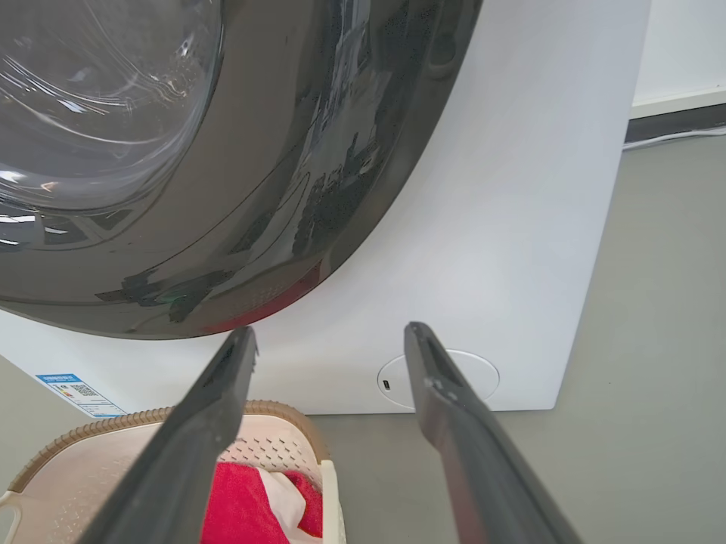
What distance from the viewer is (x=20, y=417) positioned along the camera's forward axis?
515 millimetres

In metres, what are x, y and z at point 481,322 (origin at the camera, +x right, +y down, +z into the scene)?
(0.085, 0.037, 0.279)

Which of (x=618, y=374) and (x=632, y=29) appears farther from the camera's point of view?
(x=618, y=374)

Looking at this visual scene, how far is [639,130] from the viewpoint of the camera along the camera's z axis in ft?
1.914

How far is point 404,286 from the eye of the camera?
0.257 m

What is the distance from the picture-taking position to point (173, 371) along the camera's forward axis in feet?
1.177

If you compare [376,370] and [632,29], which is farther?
[376,370]

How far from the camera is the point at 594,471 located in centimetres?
34.6

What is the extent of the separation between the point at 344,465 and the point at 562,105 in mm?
361

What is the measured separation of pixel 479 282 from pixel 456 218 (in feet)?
0.182

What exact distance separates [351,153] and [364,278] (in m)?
0.118

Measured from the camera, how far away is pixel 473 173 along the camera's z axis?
197 millimetres

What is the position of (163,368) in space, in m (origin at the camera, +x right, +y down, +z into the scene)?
(-0.202, 0.099, 0.356)

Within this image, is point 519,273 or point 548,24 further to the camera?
point 519,273

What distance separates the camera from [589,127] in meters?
0.181

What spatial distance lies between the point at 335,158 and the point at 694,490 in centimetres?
40.4

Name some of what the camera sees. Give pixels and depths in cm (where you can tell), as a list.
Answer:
- dark round door [68,150]
- basket [90,461]
- white washing machine [520,227]: 22.0 cm

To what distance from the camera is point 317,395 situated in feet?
1.233
